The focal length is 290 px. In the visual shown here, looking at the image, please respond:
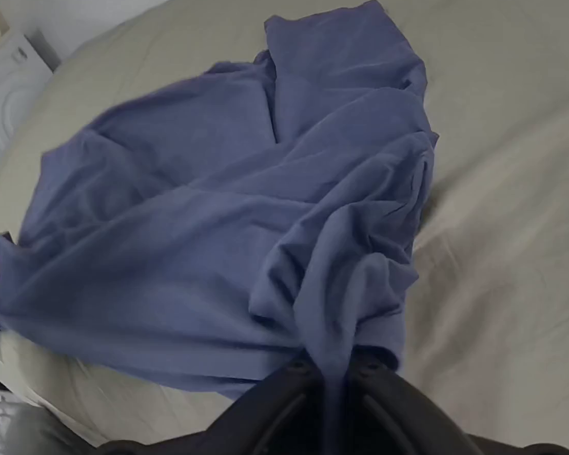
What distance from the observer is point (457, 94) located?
0.675ft

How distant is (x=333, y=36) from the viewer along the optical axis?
27.5cm

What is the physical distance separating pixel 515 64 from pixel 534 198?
6.66 inches

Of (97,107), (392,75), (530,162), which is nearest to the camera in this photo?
(530,162)

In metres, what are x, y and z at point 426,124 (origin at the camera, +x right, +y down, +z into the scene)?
(0.099, -0.074, 0.181)

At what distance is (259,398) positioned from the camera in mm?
74

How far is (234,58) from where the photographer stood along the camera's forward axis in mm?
337

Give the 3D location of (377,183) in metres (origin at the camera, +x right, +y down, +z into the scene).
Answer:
(0.050, -0.024, 0.150)

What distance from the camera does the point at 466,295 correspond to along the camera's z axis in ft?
0.470

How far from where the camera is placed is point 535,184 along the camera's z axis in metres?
0.152

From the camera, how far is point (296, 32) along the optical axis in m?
0.294

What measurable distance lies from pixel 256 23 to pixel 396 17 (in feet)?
0.690

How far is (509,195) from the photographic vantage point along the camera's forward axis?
0.157 m

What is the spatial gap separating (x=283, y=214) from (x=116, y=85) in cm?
49.0

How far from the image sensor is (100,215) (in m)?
0.274

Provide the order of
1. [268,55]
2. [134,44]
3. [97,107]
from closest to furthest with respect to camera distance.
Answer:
1. [268,55]
2. [97,107]
3. [134,44]

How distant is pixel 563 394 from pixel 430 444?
143mm

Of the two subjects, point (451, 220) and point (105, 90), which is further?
point (105, 90)

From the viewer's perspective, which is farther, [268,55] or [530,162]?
[268,55]

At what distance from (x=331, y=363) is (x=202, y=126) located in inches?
9.88

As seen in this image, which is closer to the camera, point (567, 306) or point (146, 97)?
point (567, 306)

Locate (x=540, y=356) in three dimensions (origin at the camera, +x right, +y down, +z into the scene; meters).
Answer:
(0.142, 0.077, 0.111)
